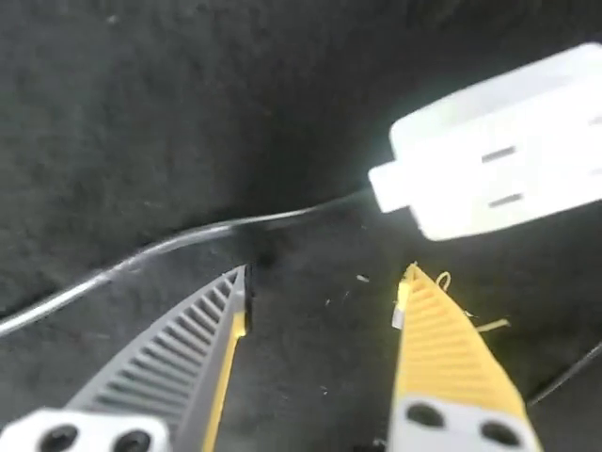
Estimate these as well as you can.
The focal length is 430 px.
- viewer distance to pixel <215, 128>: 107 millimeters
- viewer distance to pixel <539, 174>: 94 millimeters
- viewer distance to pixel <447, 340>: 97 millimeters
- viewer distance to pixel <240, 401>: 160 millimeters
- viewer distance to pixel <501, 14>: 97 millimeters
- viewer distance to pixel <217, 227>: 122 millimeters
